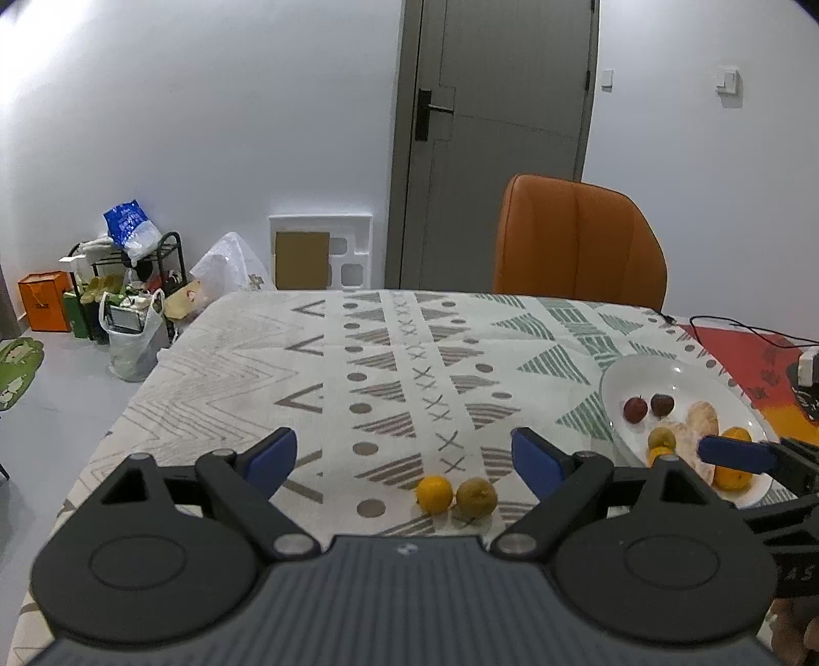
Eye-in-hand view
If this photo were flipped upside down, would the greenish fruit seen at (x=475, y=498) appear below the worktop seen at (x=359, y=358)? Format: JSON
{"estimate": "no"}

Suppose the worktop seen at (x=359, y=358) and the greenish fruit seen at (x=475, y=498) were aligned directly in front of the lens, one behind the other. Which would hide the other, the worktop seen at (x=359, y=358) or the greenish fruit seen at (x=475, y=498)? Format: JSON
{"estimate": "the greenish fruit"}

If a grayscale depth render shows close things white and distant things black, which would be whiter, the greenish fruit seen at (x=475, y=498) or the worktop seen at (x=359, y=358)? Format: JSON
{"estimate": "the greenish fruit"}

